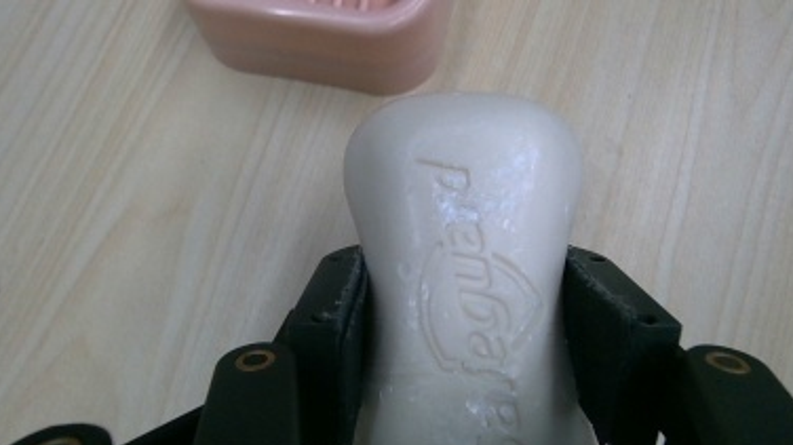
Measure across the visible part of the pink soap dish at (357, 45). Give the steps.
Real size ≈ 7.6 cm
Opposite edges: (211, 47), (439, 47)
Size in the image = 439 - 211 = 228 px
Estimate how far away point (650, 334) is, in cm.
6.7
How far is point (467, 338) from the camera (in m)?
0.07
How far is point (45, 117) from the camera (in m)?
0.16
